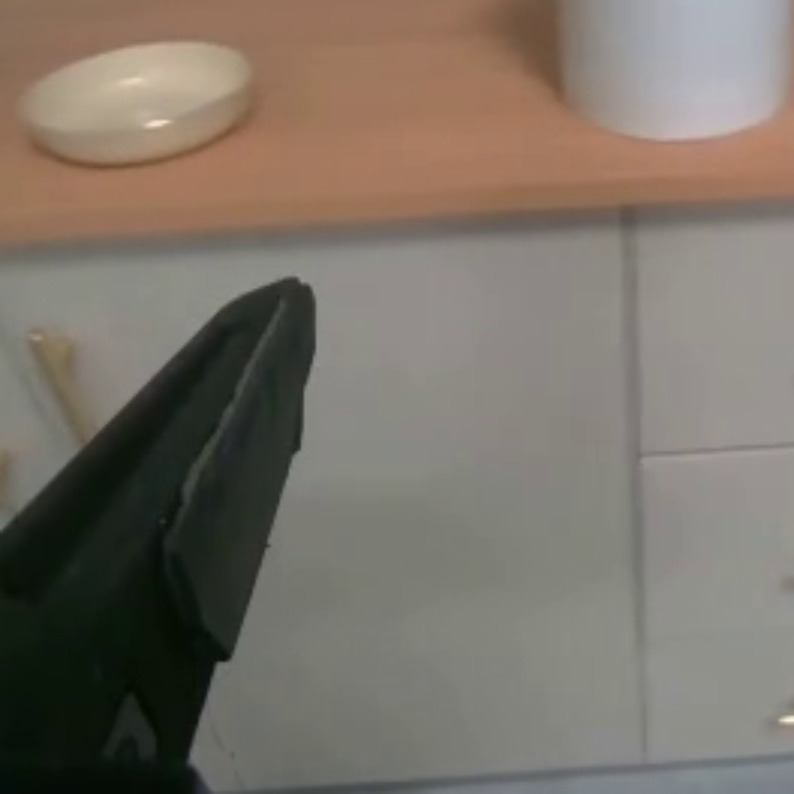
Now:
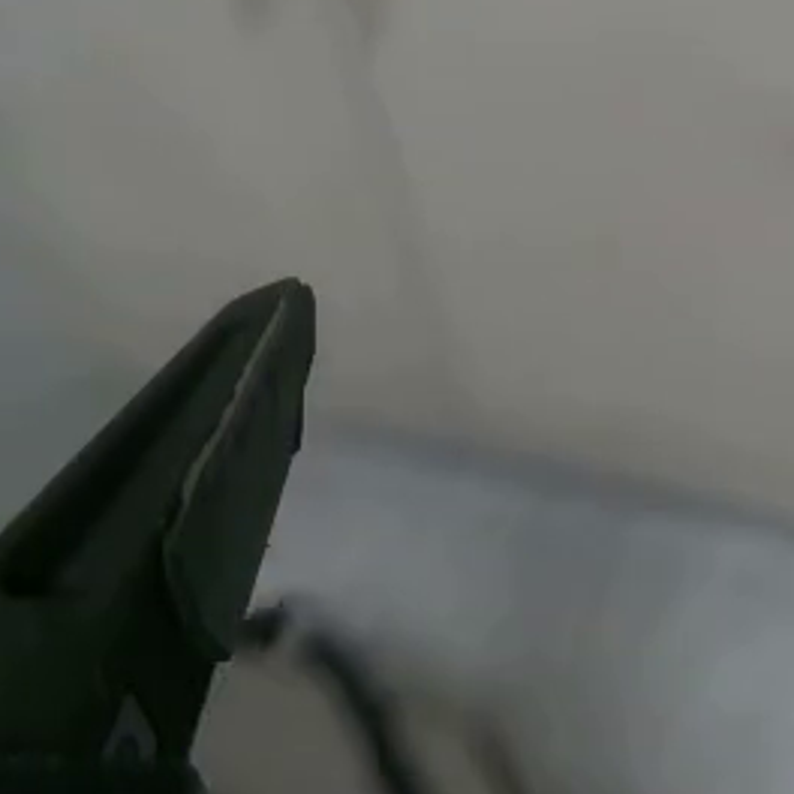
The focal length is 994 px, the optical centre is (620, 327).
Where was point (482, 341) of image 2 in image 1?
[238, 704]
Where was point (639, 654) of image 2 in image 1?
out of view
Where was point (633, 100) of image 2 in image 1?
[338, 528]
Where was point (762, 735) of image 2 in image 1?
out of view
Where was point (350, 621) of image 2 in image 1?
out of view
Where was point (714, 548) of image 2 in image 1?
out of view
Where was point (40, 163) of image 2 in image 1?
out of view
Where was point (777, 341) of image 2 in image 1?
[481, 656]
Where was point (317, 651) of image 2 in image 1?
out of view
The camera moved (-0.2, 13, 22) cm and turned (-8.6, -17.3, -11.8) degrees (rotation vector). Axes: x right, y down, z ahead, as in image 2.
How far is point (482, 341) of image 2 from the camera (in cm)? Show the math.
Same point in image 1: (238, 704)
Lens distortion: small
Corrected for the turn = (238, 704) rotated by (8.6, 17.3, 11.8) degrees = (516, 474)
Shift in y = 474 − 341 = 133 px
Pixels from centre = 474 − 327 = 147 px
Depth = (focal length × move down − pixels from centre × move ahead) / shift = (994 × 13 − 147 × 22) / 133 = (12922 − 3234) / 133 = 9688 / 133 = 72.8 cm
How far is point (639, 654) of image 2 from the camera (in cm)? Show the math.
Same point in image 1: out of view, so can't triangulate
Depth ≈ 80.9 cm
